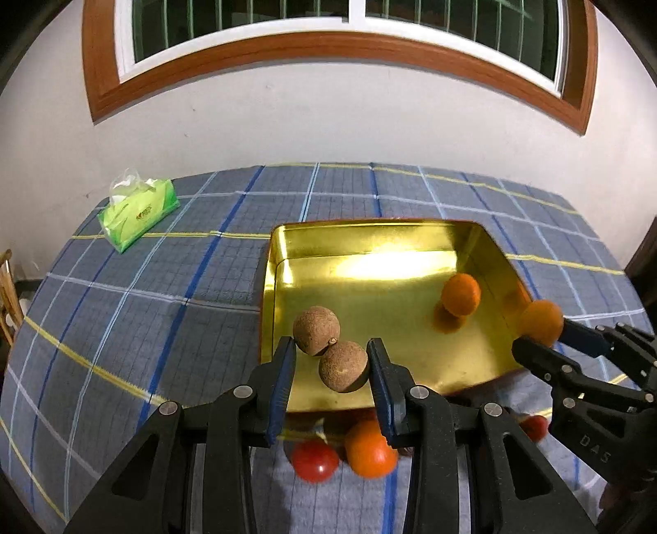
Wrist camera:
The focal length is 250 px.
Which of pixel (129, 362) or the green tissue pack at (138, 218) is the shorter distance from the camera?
pixel (129, 362)
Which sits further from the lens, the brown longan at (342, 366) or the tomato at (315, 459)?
the tomato
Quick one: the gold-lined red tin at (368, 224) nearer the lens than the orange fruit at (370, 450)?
no
